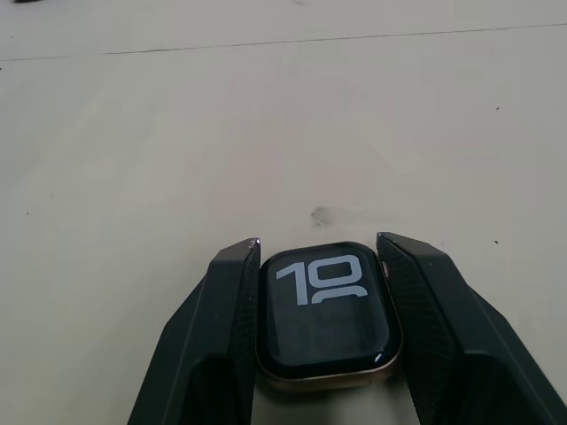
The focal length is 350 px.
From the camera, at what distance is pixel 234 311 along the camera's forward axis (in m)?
0.067

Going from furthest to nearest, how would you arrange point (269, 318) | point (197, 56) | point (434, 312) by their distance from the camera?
point (197, 56)
point (269, 318)
point (434, 312)

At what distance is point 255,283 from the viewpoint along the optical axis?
0.091 metres

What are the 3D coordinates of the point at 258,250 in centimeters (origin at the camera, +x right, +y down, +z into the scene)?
(-0.8, 1.1, 10.0)

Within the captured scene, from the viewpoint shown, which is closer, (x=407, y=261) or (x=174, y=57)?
(x=407, y=261)

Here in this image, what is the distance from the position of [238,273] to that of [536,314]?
0.240 ft

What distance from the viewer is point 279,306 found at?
89 mm

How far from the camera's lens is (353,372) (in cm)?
7.7

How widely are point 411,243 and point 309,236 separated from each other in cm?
3.3

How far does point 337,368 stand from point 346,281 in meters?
0.022

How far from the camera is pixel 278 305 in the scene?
89 millimetres

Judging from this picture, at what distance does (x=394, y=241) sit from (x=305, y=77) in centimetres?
11.8

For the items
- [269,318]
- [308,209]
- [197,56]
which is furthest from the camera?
[197,56]

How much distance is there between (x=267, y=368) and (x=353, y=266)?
0.034 m

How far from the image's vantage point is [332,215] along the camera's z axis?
0.116m

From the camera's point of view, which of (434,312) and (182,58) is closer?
(434,312)

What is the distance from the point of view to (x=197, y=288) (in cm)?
7.5

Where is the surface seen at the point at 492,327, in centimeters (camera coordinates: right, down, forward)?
(3.6, 2.0, 6.0)

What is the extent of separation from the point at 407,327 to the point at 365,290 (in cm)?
1.3

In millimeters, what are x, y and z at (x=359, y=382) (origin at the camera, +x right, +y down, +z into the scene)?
(17, 39, 79)

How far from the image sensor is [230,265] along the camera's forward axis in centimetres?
8.1

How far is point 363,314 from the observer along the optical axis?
0.271 ft
